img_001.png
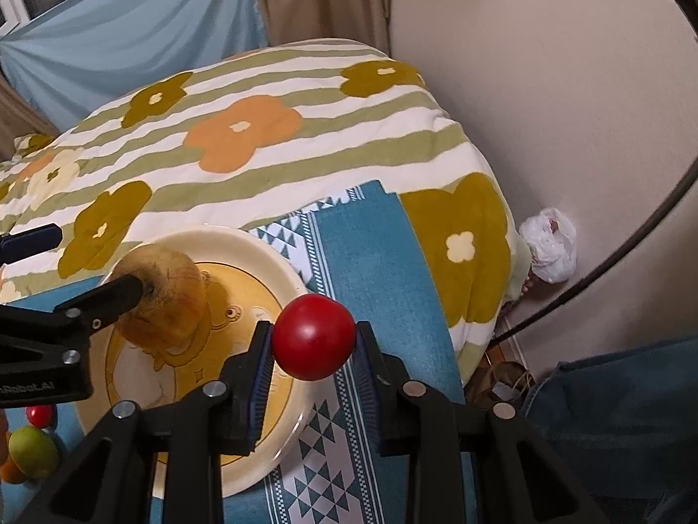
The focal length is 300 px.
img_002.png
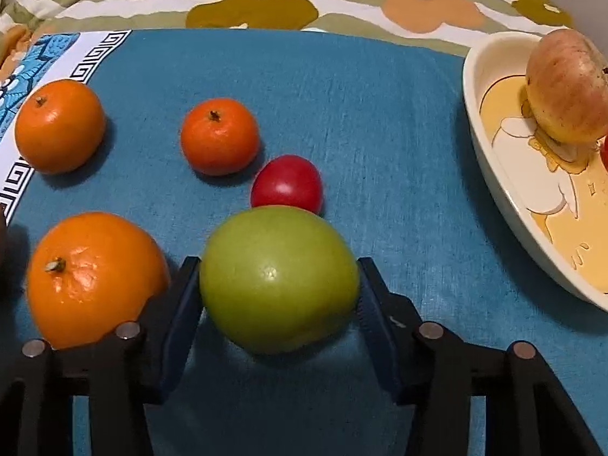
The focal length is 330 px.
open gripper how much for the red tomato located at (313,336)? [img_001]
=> Just about 2.9 cm.
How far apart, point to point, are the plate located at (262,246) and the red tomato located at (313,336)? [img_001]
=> That's roughly 11.9 cm.
